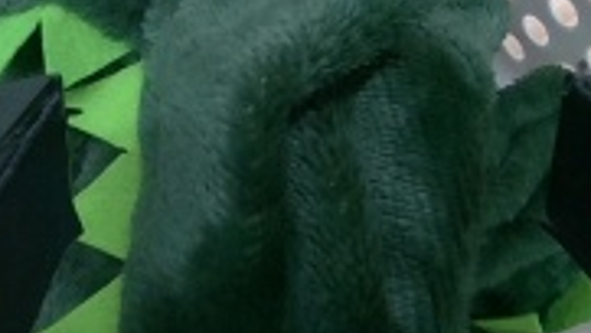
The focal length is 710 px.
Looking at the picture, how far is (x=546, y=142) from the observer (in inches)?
5.63

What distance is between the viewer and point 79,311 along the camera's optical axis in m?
0.115

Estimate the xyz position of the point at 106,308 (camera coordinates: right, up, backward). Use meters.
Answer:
(-0.031, -0.023, -0.115)

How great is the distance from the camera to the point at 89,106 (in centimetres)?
12.6

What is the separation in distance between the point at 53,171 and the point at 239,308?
30 millimetres

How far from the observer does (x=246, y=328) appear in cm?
9.5

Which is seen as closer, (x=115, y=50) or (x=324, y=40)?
(x=324, y=40)

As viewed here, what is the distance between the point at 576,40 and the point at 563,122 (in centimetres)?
7.0

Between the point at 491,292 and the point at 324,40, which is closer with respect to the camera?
the point at 324,40

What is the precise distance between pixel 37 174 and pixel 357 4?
48 millimetres

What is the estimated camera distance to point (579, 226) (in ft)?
0.322

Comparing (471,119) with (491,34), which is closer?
(471,119)

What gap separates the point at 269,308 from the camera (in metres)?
0.096

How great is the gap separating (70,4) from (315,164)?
0.057m

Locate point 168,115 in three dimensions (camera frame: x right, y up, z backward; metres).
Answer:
(-0.018, 0.007, -0.099)

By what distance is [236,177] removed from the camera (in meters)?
0.091

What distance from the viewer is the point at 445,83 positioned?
11.6 centimetres

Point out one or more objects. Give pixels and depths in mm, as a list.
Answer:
- soft green dinosaur toy (282,128): 93 mm
